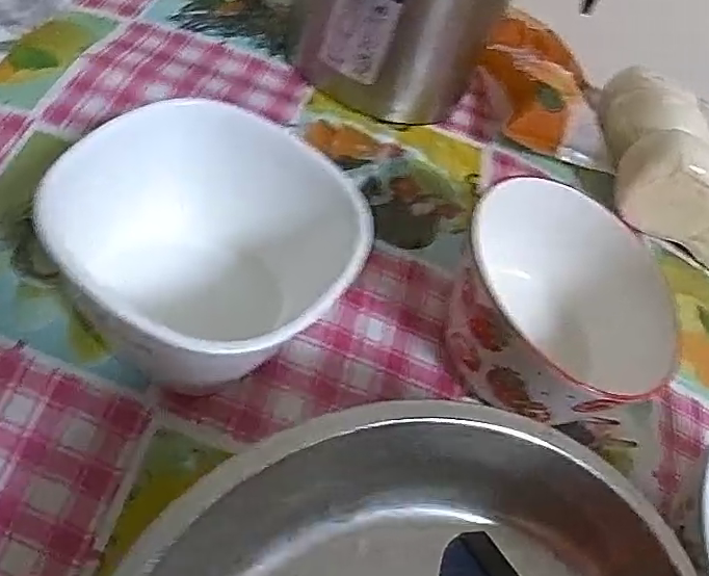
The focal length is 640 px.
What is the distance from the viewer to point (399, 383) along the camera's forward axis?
27.8 cm

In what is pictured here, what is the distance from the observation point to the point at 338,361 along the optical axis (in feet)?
0.897

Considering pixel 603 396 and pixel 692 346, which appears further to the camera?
pixel 692 346

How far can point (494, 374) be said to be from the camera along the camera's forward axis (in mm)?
259

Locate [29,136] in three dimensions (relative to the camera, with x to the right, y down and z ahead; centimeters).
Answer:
(-16.1, -8.2, 29.0)

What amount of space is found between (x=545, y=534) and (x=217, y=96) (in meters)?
0.278

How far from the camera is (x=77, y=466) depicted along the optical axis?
8.22 inches

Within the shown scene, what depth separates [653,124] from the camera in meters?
0.390

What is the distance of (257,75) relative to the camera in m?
0.376

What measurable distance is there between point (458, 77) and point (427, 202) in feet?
0.297

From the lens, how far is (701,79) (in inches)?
20.07

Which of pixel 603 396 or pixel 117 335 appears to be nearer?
pixel 117 335

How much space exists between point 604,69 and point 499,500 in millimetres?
453

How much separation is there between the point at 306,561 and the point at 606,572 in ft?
0.388

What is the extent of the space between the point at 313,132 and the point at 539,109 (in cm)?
14.9

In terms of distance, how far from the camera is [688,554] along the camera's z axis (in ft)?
0.744

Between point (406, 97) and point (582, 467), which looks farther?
point (406, 97)

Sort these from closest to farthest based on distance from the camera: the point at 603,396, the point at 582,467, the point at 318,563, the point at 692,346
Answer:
1. the point at 318,563
2. the point at 582,467
3. the point at 603,396
4. the point at 692,346

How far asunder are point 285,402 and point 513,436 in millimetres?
95

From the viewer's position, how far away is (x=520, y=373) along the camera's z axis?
246 mm

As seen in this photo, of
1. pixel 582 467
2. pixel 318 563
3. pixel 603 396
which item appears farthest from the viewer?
pixel 603 396

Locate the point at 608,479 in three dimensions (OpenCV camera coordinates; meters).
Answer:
(0.094, 0.064, 0.210)

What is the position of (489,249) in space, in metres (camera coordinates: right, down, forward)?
(0.065, -0.019, 0.301)
